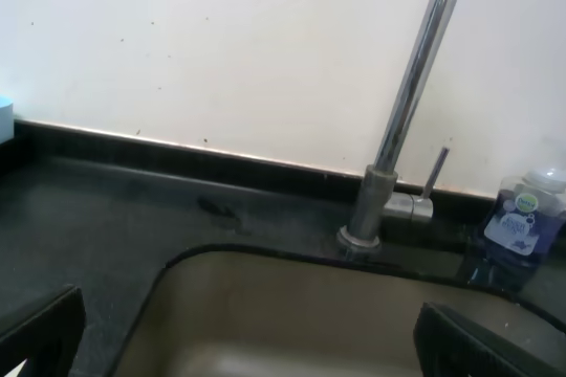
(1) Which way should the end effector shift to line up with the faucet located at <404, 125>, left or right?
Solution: Right, I think.
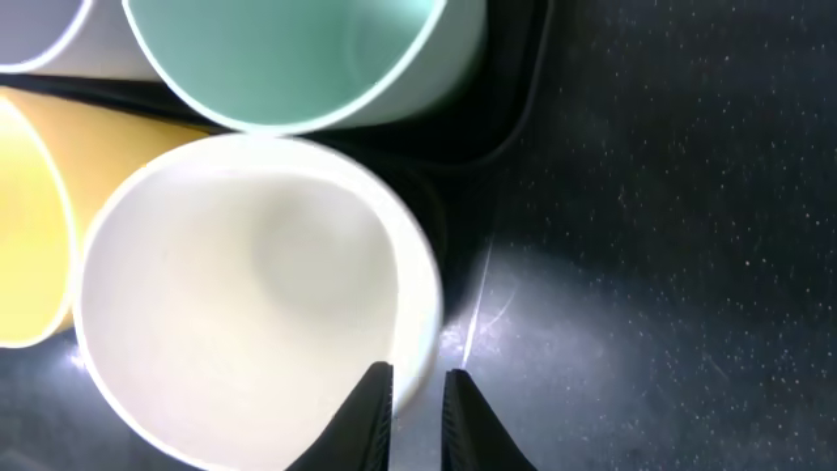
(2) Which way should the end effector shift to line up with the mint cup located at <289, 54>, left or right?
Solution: Left, I think.
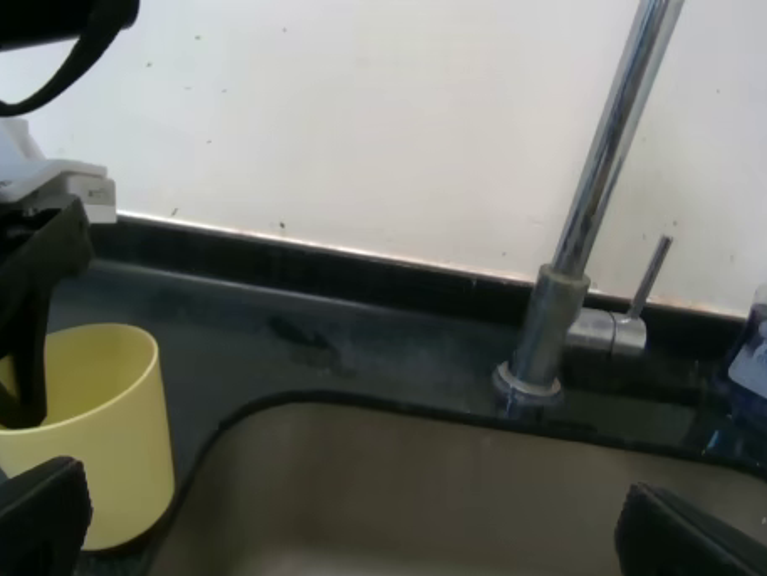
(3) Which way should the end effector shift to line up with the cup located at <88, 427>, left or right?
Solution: Left, I think.
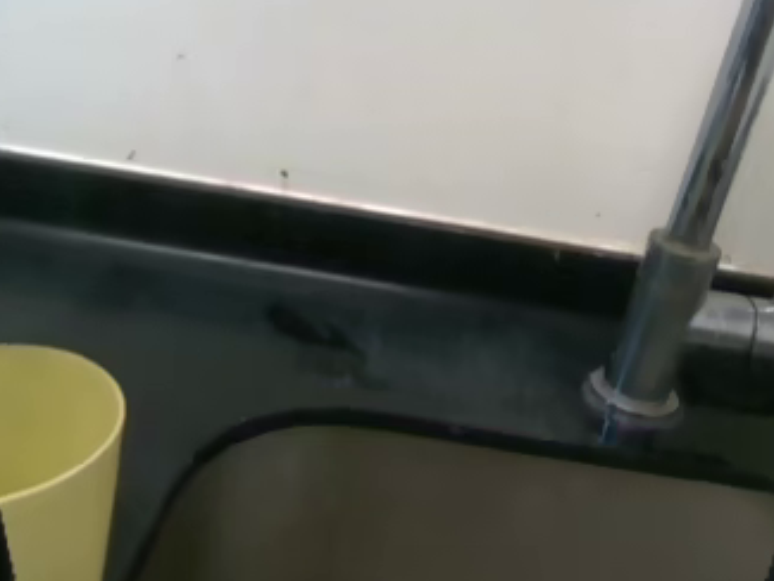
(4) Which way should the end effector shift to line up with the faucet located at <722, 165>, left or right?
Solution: Right, I think.
